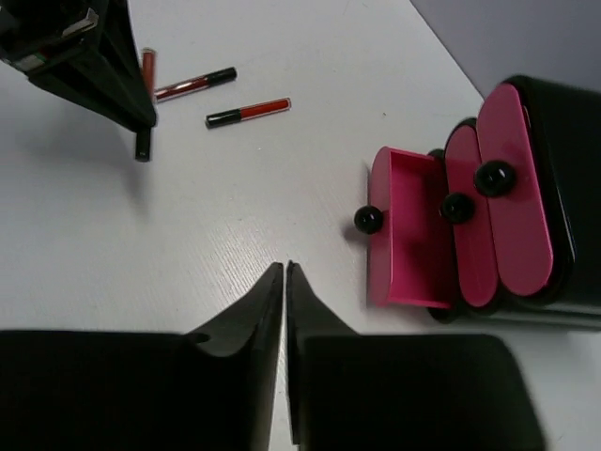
Is the surface at (192, 198) less than 30cm away from where the picture was taken? Return a boolean.
False
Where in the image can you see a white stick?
This photo doesn't show any white stick.
Figure out whether the surface at (239, 271) or the surface at (362, 108) is nearer the camera.
The surface at (239, 271).
Find a bright red stick. Give the pixel, then the depth in centimetres.
(249, 111), 43.0cm
does the black box seen at (568, 141) sit closer to the lens than the surface at (580, 396) does
Return a boolean.
True
